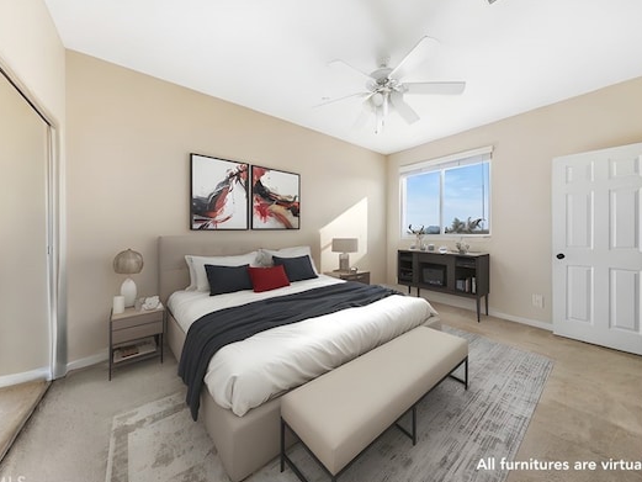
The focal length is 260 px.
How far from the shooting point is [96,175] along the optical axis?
2509 mm

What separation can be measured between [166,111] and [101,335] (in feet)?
7.59

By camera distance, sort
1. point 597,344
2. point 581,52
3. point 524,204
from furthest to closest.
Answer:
point 524,204
point 597,344
point 581,52

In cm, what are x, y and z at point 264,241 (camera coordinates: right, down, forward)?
(-75, -1, 359)

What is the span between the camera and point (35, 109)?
1.88 m

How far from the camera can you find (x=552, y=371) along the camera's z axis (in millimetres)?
2252

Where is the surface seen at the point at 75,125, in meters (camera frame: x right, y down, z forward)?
(-2.18, -1.04, 2.42)

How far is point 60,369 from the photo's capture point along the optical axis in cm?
232

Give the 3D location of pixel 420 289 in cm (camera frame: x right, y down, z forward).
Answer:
(176, 82, 450)

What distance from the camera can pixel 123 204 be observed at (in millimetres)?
2647

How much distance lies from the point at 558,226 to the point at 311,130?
3481 millimetres

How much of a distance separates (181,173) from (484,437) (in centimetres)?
347

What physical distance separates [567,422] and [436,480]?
1095 millimetres

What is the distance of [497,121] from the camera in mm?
3525

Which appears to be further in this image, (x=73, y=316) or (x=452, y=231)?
(x=452, y=231)

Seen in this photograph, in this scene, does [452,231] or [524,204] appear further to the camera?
[452,231]

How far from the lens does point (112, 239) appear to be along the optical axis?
2.61 m

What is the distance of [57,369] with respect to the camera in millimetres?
2286

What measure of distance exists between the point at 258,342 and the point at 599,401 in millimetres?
2493

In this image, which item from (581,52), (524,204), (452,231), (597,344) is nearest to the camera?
(581,52)

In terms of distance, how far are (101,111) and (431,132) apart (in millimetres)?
4084

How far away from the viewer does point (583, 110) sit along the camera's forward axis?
2820 mm

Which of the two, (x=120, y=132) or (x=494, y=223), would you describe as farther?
(x=494, y=223)
